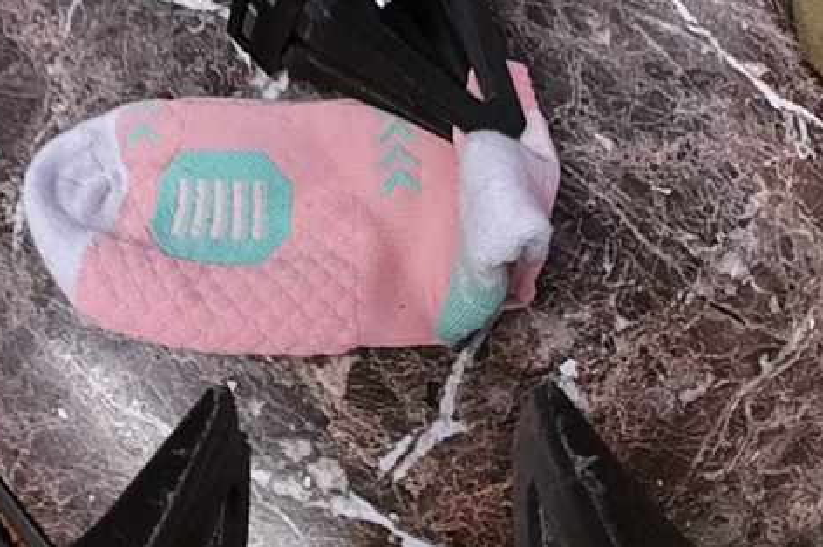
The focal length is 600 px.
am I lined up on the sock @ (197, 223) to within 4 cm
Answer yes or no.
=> No
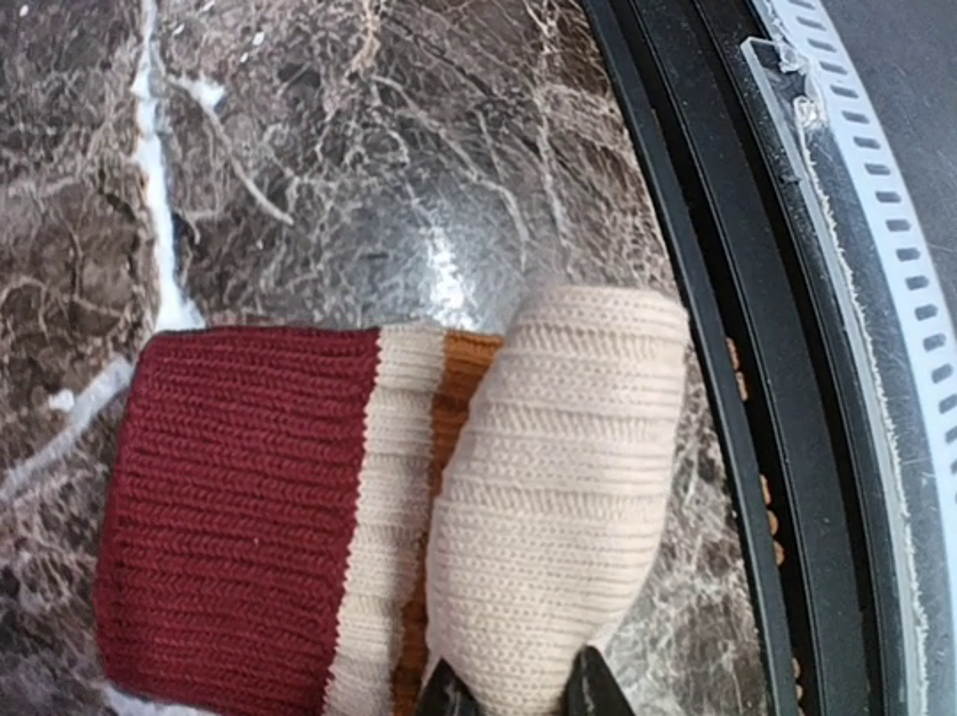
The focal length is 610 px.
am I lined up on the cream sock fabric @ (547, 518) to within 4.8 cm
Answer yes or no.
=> Yes
